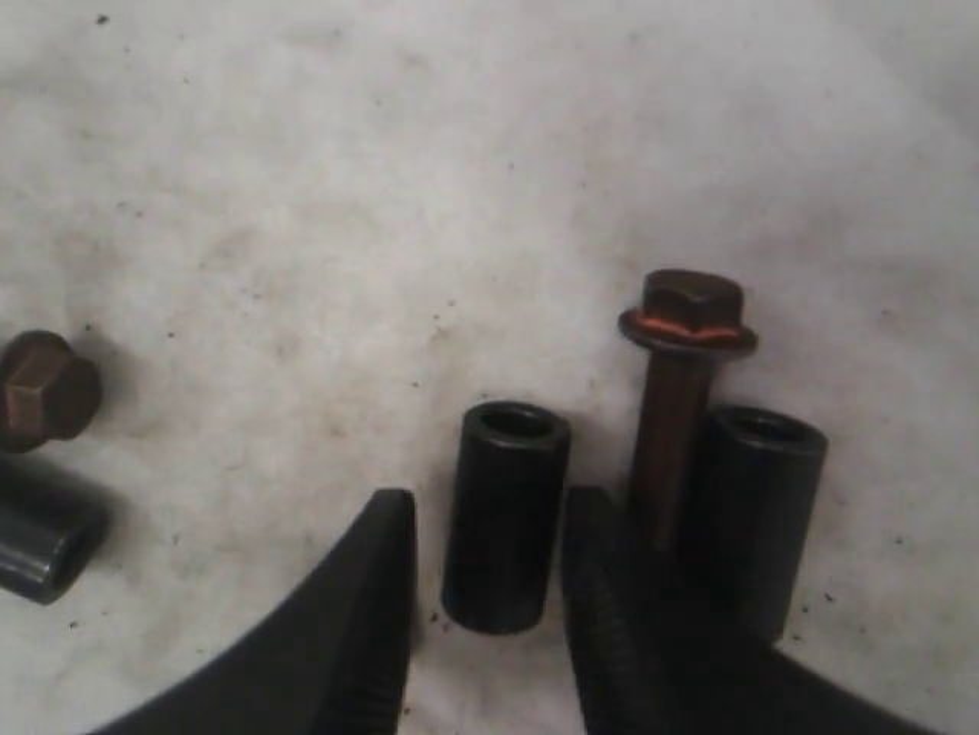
Operator: Can I get the width of the black sleeve at 505,461 (inches)? Leave out the unit.
Robot: 0.7
Operator: Looking at this picture, how long is the black sleeve at 505,461 (inches)? Leave out the unit.
Robot: 1.4
Operator: What is the distance between the rusty bolt at 676,401 and the black sleeve at 505,461, measured point to point (inches)? Leave out the unit.
Robot: 1.1
Operator: How far from the camera would you say the rusty bolt at 676,401 is (inches)? Leave out the unit.
Robot: 4.5
